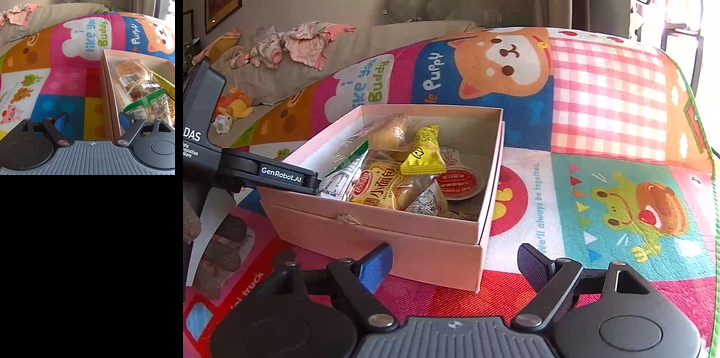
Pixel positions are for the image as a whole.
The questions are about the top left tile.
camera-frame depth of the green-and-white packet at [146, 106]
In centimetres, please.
12.4 cm

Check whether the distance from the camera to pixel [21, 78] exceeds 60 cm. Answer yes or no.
no

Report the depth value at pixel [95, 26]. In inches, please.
9.2 in

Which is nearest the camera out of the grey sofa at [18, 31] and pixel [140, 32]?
pixel [140, 32]

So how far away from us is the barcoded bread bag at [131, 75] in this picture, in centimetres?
16.6 cm

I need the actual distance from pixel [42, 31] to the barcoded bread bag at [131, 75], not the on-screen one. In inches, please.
11.3 in

